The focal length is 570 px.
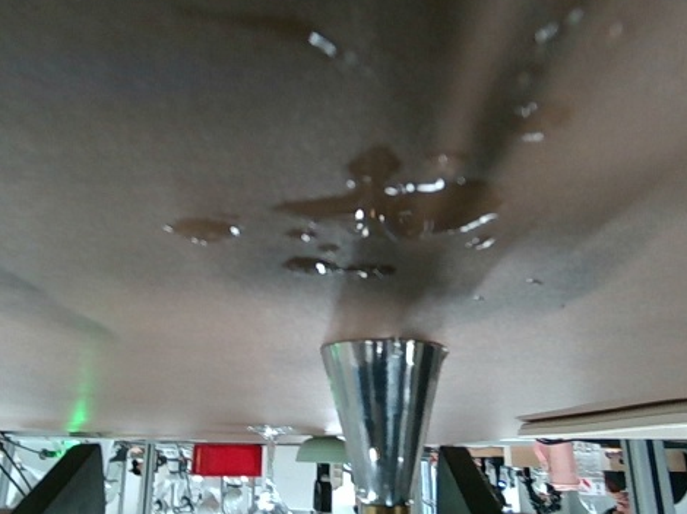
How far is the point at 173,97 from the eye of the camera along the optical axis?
0.185 ft

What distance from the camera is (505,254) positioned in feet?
0.335

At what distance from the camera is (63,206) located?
0.264 feet

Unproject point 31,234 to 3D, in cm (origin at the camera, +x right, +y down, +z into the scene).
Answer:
(-5.2, -0.4, 9.0)

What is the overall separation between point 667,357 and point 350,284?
0.143 m

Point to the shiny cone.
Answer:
(382,405)

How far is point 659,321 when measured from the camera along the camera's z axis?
15.1 centimetres

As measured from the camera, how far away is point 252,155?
2.66 inches

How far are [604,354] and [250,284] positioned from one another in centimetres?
13.5

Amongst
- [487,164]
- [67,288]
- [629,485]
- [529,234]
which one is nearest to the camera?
[487,164]

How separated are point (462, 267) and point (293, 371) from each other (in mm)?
146

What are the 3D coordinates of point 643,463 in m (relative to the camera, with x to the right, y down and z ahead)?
(0.405, 0.280, 0.785)

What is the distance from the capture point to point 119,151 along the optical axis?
6.6cm

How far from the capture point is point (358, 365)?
172 millimetres

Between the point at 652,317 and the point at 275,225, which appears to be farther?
the point at 652,317

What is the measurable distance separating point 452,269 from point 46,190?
71 millimetres

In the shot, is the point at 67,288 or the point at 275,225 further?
the point at 67,288

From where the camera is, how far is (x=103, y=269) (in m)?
0.108
